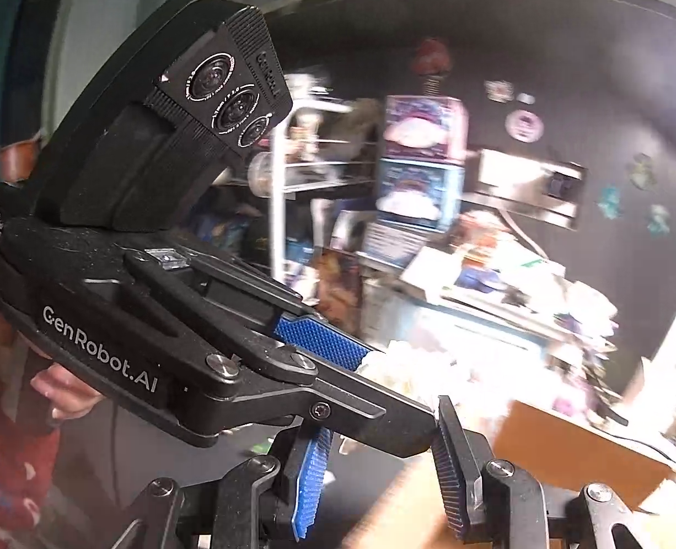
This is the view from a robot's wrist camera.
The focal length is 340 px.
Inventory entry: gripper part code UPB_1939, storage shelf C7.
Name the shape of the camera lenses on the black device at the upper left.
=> round
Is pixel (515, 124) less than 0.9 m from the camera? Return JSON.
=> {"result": true}
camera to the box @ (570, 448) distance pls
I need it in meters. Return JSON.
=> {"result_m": 0.156}
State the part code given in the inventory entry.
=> UPB_1939
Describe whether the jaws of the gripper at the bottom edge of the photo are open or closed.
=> The jaws at the bottom are open, with a gap between them.
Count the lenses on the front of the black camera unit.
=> three
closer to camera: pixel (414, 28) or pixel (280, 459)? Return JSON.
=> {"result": "pixel (280, 459)"}
